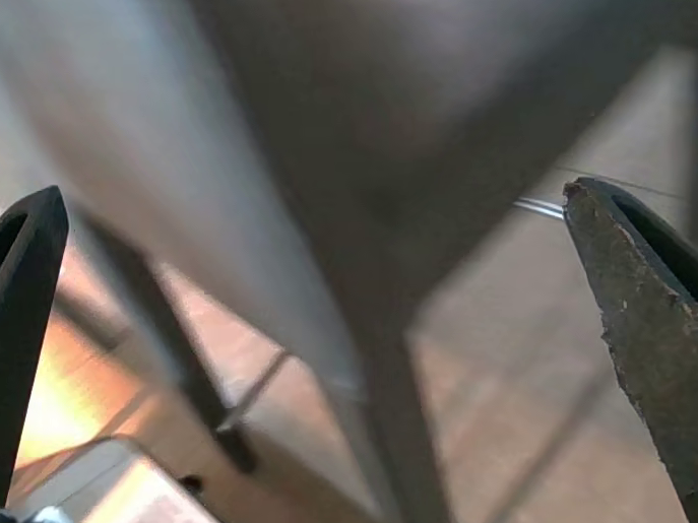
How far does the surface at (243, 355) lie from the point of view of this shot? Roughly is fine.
Maybe 96 cm.
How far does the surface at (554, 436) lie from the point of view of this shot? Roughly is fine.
Maybe 78 cm.
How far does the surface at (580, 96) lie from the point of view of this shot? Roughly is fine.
Maybe 33 cm.
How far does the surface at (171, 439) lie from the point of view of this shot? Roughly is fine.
Maybe 89 cm.
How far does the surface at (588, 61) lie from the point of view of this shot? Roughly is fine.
Maybe 33 cm.
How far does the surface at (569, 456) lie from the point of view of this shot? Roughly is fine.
Maybe 76 cm.
